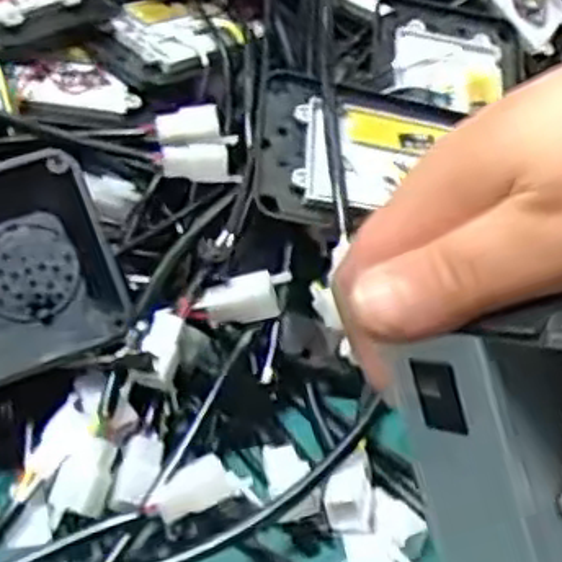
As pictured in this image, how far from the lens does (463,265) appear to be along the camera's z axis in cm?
23.0

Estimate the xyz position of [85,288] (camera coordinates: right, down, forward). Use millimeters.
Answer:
(-84, 3, 431)

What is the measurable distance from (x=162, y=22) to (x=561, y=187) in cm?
38.9

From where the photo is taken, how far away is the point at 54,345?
0.416m

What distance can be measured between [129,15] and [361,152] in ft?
0.566

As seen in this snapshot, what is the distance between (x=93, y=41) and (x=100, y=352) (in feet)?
0.666

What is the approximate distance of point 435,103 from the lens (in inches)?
20.62

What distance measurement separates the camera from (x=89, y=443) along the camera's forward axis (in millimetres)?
402

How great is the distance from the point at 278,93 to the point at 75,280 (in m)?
0.141

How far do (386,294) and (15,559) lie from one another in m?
0.219

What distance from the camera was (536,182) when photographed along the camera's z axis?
224 mm

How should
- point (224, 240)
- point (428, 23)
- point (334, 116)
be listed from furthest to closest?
1. point (428, 23)
2. point (334, 116)
3. point (224, 240)

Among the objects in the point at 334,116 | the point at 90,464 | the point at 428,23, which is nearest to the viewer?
the point at 90,464

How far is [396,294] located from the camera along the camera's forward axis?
0.233 m

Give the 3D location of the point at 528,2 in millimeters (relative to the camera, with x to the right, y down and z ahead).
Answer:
(166, -187, 630)

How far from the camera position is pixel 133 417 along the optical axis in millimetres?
420

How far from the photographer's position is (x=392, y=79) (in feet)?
1.733

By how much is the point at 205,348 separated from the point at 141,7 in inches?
8.83

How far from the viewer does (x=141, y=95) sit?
51.6 centimetres

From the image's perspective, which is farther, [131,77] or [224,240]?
[131,77]

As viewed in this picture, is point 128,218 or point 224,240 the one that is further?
point 128,218

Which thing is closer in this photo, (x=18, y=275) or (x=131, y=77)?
(x=18, y=275)

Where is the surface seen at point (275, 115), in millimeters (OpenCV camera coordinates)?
(-2, -84, 485)
